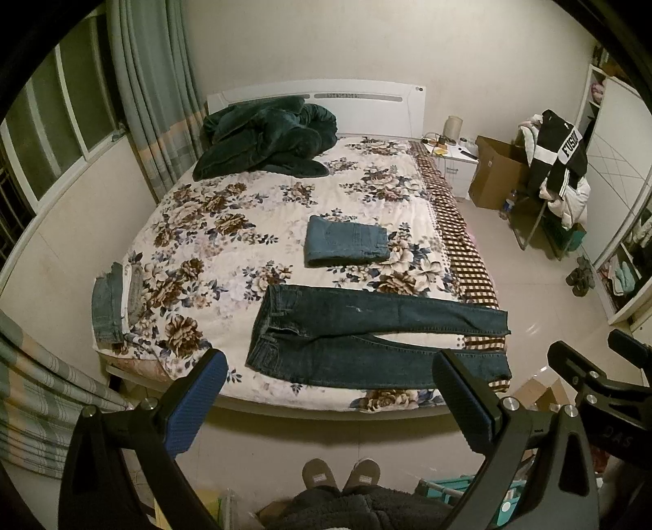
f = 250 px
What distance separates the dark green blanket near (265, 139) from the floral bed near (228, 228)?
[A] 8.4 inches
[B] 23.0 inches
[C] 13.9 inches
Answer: B
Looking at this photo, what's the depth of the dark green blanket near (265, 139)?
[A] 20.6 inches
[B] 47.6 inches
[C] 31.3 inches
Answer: B
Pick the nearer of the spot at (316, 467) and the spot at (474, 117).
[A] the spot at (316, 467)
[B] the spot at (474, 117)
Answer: A
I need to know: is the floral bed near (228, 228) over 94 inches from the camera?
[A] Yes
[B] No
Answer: B
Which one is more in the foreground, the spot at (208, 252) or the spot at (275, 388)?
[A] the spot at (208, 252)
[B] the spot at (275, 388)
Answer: B
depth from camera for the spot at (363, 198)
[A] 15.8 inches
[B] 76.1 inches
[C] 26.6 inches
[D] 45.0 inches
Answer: D
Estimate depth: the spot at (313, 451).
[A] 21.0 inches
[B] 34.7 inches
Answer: B
